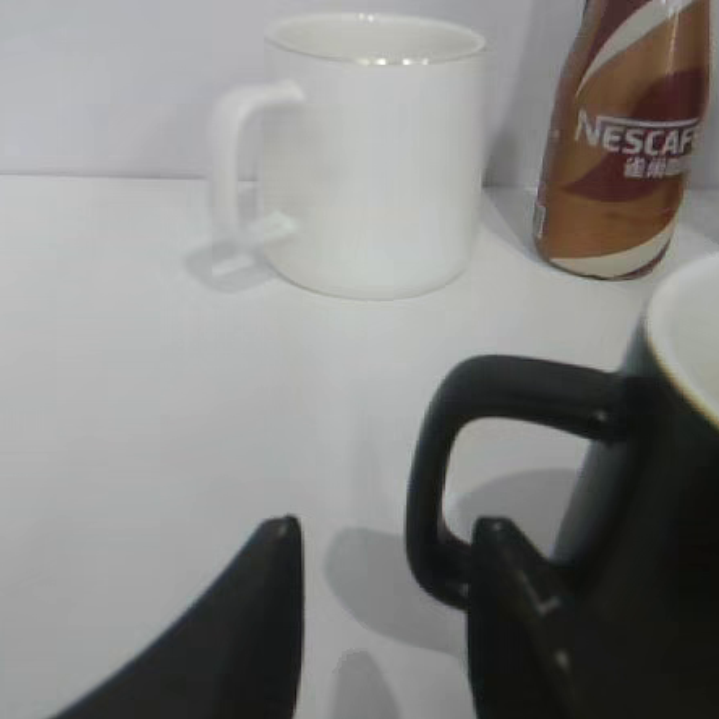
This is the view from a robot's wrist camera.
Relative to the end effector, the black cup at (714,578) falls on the right.
